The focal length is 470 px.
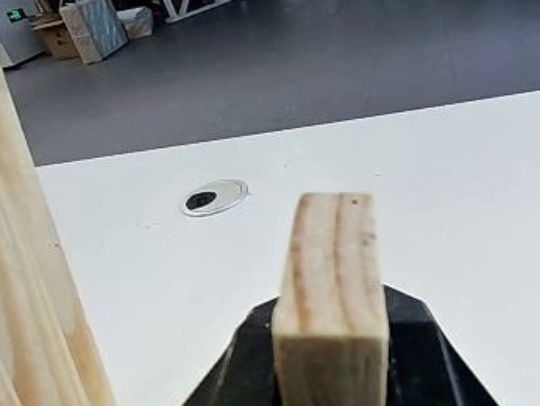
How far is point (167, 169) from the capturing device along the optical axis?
1.570 feet

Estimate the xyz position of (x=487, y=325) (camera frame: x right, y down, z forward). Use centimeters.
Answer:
(10.4, 5.8, 21.1)

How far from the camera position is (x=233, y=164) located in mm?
449

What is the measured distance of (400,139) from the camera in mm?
401

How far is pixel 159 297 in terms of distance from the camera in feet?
1.013

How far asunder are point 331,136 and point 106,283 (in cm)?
22.9

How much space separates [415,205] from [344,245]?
0.859 feet

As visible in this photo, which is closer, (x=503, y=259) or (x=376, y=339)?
(x=376, y=339)

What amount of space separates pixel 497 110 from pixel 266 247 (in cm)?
23.4

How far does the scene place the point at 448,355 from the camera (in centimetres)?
6.1

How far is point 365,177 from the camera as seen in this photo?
365mm

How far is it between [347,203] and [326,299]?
0.88 inches

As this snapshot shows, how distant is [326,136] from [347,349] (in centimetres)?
40.0

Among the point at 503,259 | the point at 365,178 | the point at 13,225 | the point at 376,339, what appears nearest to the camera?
the point at 376,339

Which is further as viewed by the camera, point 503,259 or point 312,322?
point 503,259

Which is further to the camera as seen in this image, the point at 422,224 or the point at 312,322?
the point at 422,224

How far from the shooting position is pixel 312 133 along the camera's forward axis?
45.9 cm

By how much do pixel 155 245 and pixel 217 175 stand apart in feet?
0.331

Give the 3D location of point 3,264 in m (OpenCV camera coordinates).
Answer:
(-0.056, 0.014, 0.109)

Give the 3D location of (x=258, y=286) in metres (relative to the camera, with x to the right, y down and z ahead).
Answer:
(-0.007, 0.051, 0.289)

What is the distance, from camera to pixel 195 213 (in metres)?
0.391

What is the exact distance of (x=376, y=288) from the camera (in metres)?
0.060

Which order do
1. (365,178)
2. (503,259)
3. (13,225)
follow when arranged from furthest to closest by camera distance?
(365,178), (503,259), (13,225)
